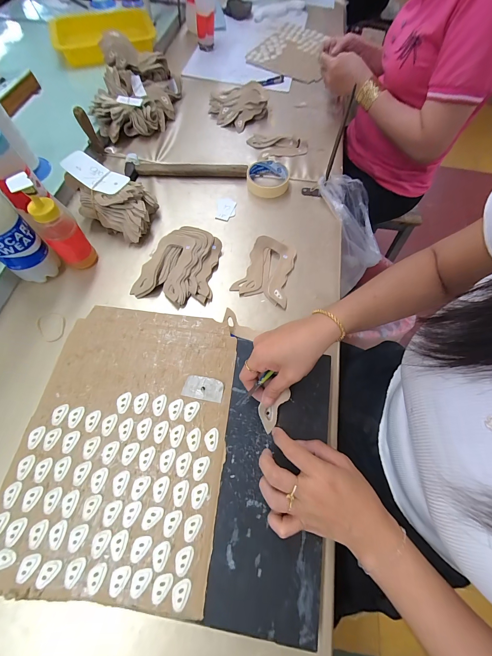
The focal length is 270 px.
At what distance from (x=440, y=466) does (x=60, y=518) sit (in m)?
0.37

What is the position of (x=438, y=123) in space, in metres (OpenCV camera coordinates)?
(0.380, -0.405, 0.529)

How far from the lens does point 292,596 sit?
0.894ft

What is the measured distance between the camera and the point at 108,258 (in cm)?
46.8

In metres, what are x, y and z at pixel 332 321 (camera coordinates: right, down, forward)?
(0.099, -0.008, 0.305)

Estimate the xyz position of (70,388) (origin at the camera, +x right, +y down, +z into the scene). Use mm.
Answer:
(-227, 79, 346)

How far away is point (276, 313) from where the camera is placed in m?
0.43

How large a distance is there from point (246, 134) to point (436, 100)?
1.253 feet

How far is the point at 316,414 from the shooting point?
0.34 m

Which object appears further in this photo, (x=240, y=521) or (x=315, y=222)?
(x=315, y=222)

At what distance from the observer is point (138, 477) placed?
306 millimetres

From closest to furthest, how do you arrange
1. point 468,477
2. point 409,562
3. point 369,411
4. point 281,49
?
point 468,477, point 409,562, point 369,411, point 281,49

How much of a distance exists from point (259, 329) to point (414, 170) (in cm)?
64.1

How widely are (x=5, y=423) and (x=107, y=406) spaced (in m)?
0.15

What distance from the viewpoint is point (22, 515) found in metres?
0.29

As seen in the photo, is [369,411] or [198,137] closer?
[369,411]

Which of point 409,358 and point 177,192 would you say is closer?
point 409,358

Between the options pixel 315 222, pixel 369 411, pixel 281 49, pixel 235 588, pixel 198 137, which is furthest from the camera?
pixel 281 49

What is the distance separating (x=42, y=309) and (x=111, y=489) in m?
0.30

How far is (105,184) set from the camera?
440 mm

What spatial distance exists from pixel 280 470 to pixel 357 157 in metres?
0.79

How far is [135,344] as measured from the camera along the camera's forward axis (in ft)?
1.23

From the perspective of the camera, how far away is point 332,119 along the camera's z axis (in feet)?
2.24
